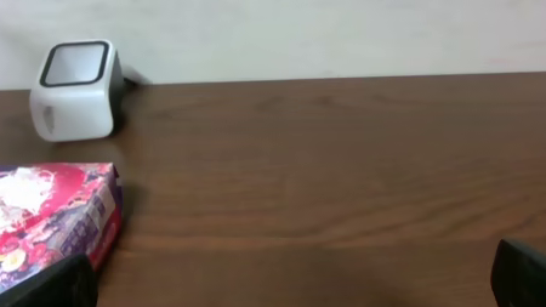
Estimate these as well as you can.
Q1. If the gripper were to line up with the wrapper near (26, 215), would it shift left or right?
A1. left

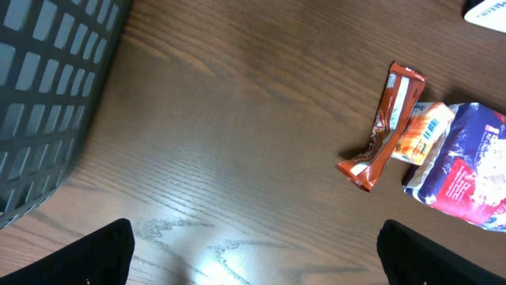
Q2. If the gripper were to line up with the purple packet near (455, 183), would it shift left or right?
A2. right

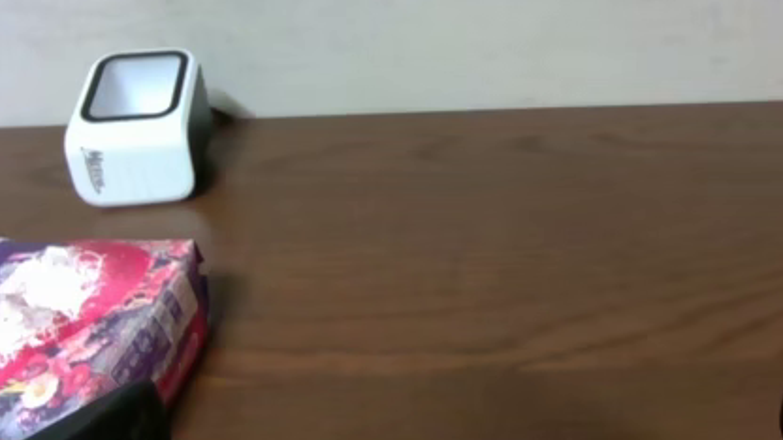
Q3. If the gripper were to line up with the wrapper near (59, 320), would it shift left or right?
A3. left

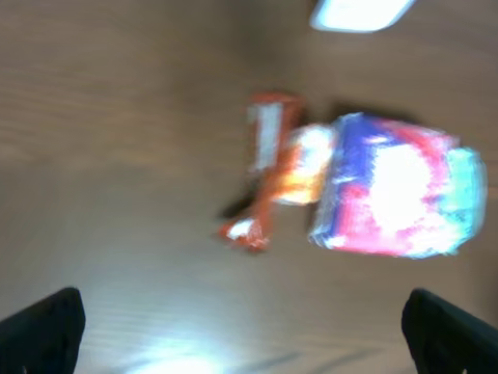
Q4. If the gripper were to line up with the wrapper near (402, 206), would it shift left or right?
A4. right

